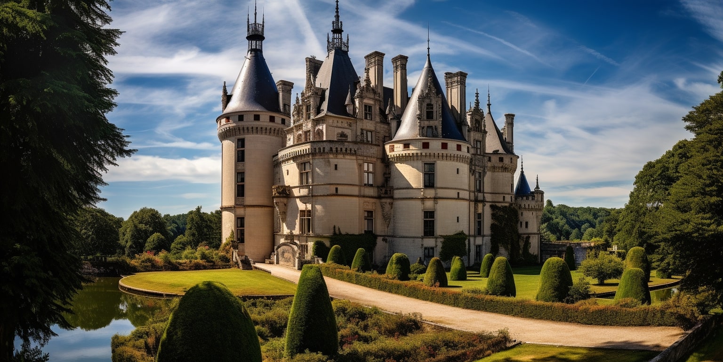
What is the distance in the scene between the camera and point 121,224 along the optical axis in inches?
3142

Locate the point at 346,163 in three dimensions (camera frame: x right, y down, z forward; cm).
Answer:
(-138, -155, 4284)

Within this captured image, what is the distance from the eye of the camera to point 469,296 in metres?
25.2

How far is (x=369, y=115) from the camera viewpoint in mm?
45250

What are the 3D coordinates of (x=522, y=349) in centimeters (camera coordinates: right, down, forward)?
(596, 622, 1756)

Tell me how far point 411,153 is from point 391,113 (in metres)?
5.41

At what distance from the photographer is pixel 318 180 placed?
42.8m

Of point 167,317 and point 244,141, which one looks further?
point 244,141

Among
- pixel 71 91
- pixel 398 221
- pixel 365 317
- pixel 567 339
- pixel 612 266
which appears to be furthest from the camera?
pixel 398 221

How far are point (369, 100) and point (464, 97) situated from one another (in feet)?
31.3

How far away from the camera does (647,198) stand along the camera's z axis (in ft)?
155

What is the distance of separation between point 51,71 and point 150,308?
61.2 feet

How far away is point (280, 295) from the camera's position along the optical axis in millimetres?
28578

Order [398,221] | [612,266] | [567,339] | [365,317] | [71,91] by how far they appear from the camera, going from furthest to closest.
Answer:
[398,221]
[612,266]
[365,317]
[567,339]
[71,91]

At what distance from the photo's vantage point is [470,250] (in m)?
44.6

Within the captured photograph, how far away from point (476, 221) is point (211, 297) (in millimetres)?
38405

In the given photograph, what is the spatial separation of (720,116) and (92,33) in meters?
27.0

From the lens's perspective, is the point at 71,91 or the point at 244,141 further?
the point at 244,141

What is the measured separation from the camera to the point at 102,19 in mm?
15055

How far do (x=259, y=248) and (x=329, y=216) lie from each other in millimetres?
11308

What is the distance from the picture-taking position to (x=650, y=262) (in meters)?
39.8

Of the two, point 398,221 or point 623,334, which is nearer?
point 623,334

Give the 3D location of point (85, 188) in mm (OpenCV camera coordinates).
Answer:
(-8525, 226, 14664)
